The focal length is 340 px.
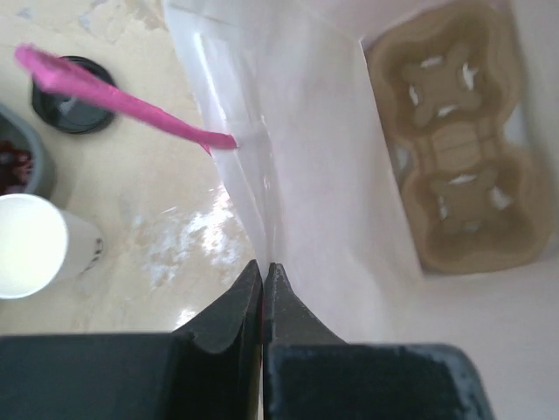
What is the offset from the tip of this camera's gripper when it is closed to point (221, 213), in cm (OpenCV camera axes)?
(-7.0, -2.4, 27.1)

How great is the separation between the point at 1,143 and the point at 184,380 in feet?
1.47

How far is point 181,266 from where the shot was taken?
408mm

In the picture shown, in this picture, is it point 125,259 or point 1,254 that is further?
point 125,259

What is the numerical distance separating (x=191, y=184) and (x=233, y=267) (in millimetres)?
114

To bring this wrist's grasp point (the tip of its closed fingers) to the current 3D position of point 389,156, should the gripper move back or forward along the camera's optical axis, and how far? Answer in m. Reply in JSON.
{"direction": "forward", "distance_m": 0.064}

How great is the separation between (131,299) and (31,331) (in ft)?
0.38

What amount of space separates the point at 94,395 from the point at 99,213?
16.90 inches

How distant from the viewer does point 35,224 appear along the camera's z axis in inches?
11.77

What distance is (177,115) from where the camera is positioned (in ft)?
1.40

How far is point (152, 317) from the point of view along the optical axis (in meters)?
0.40

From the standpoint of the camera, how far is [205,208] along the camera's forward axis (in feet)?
1.37

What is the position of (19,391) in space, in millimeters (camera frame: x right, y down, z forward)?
(-23, 16, 30)

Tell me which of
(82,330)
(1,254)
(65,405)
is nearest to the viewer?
(65,405)

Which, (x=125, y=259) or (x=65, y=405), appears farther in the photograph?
(x=125, y=259)

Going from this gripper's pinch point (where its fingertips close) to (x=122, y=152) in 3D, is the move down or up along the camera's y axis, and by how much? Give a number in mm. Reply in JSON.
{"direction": "up", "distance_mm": 98}

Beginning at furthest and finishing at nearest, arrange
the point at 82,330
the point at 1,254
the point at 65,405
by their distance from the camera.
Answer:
the point at 82,330 → the point at 1,254 → the point at 65,405

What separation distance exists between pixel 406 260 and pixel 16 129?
434 mm

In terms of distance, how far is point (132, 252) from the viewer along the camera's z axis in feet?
1.33

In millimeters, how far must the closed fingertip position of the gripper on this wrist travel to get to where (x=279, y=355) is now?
117

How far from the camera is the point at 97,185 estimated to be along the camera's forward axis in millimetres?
409

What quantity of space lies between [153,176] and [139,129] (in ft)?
0.20

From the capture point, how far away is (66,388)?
1.18 inches

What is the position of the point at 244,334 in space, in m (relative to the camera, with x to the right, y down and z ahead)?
(-0.009, 0.027, 0.077)

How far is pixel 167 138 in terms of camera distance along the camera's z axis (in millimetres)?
422

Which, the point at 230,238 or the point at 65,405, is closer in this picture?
the point at 65,405

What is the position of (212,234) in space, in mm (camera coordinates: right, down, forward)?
(-88, 27, 415)
